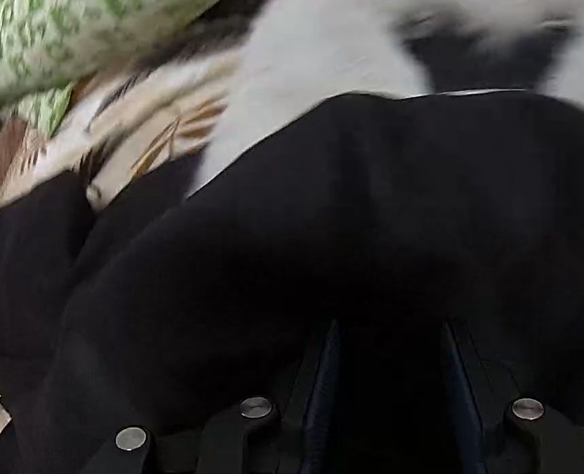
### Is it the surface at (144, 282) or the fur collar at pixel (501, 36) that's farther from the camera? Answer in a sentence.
The fur collar at pixel (501, 36) lies farther out.

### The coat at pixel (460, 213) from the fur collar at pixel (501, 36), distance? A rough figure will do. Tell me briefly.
Approximately 6 inches.

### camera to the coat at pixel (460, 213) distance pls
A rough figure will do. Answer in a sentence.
I'd estimate 5 inches.

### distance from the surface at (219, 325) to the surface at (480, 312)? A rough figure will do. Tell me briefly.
Just about 3 inches.

